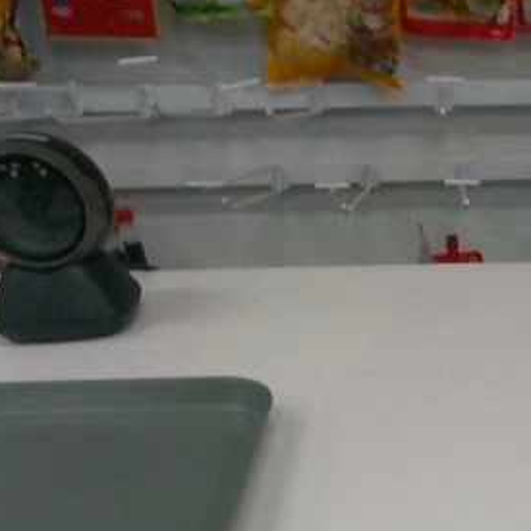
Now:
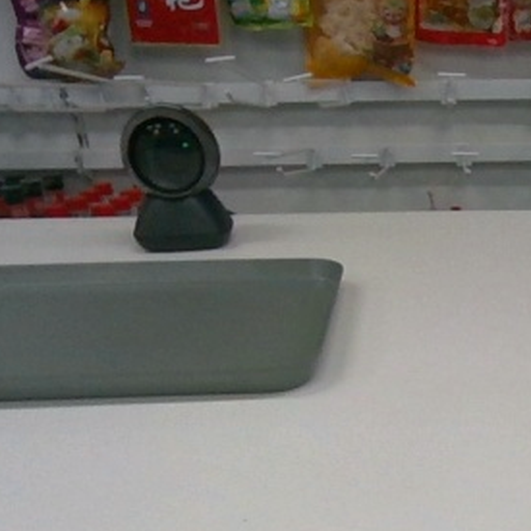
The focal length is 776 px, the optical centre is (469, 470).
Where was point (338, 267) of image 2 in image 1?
[266, 393]
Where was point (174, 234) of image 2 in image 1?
[48, 319]
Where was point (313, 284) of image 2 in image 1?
[228, 422]
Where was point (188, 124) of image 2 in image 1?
[58, 164]
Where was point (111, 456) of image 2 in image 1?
out of view
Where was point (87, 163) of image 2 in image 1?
hidden
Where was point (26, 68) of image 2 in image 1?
out of view
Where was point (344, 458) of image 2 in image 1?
out of view
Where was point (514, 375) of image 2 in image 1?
out of view
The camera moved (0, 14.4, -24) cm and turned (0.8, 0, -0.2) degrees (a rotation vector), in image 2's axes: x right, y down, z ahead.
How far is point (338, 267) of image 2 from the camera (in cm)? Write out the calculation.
Match in image 1: (266, 393)
Lens distortion: small
Without the rotation = (266, 393) rotated by (-0.8, 0, 0.2) degrees = (267, 403)
Parallax in y = 403 - 267 = 136 px
Pixels from centre = 403 - 470 = -67 px
Depth = (focal length · move down - pixels from centre · move ahead) / parallax = (776 · 14.4 - (-67) · (-24)) / 136 = (11174.4 - 1608) / 136 = 9566.4 / 136 = 70.3 cm
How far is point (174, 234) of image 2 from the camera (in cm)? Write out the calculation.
Match in image 1: (48, 319)
Lens distortion: small
Without the rotation = (48, 319) rotated by (-0.8, 0, 0.2) degrees = (50, 329)
Parallax in x = 50 - 174 = -124 px
Pixels from centre = 50 - 469 = -419 px
Depth = (focal length · move right - pixels from centre · move ahead) / parallax = (776 · 0 - (-419) · (-24)) / (-124) = (0 - 10056) / (-124) = -10056 / (-124) = 81.1 cm
